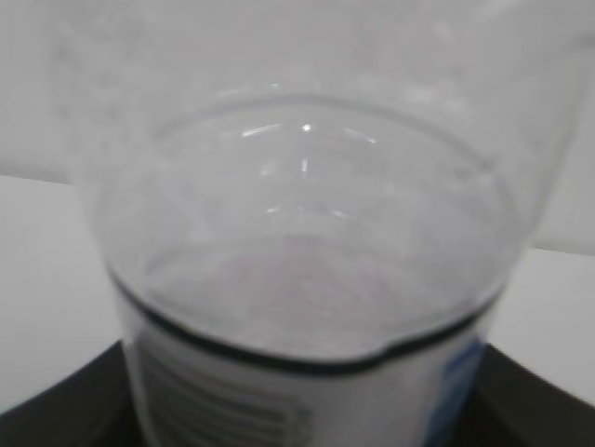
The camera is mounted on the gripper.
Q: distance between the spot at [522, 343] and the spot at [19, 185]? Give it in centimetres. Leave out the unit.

43.7

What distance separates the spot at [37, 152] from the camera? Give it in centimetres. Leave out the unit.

43.5

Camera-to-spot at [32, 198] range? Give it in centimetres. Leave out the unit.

40.8

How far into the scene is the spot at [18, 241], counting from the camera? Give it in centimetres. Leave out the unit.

35.7

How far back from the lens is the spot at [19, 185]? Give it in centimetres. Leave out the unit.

42.2

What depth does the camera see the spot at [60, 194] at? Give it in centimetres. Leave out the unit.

41.8

